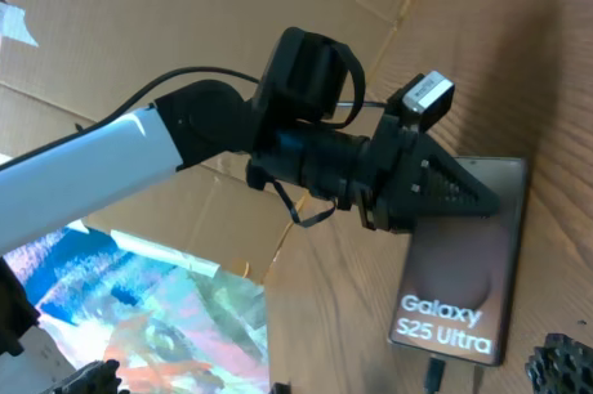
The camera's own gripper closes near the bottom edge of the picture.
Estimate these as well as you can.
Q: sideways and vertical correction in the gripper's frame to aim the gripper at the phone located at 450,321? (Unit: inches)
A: 4.0 in to the right / 4.7 in down
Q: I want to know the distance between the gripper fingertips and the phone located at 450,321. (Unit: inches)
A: ~9.4 in
